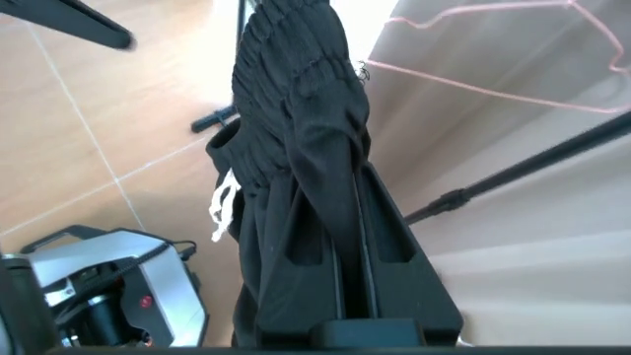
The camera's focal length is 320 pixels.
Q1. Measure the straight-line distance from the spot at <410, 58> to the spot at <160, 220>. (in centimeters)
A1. 99.8 centimetres

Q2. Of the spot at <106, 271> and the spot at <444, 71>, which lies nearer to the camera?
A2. the spot at <444, 71>

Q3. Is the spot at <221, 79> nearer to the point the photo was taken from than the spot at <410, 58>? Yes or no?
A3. no

